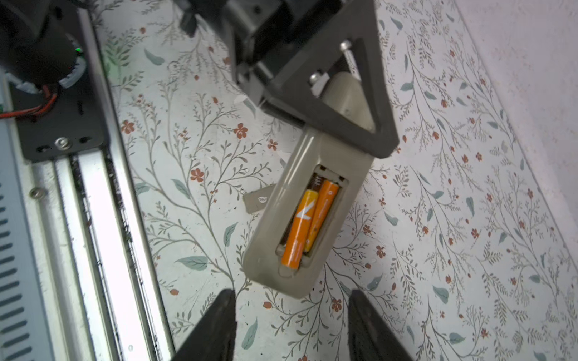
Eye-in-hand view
Distance of the spot at (59, 175) from the lens? Round it.

Approx. 10 inches

the depth at the spot at (449, 252)? Round it.

Approx. 16 inches

At what distance from the camera does the spot at (368, 317) appear? Round it.

Approx. 3 inches

Quick one: depth of the spot at (556, 260)? Round it.

Approx. 19 inches

What's the depth to the spot at (469, 55)? Round it.

Approx. 20 inches

The spot at (221, 286) is how far from the camera? Round it.

Approx. 11 inches

I'm wondering how far the spot at (221, 286) is from the spot at (449, 252). Round it.

Approx. 14 inches

Please determine how far apart the spot at (368, 317) and the spot at (93, 42) are. Round it.

Approx. 15 inches

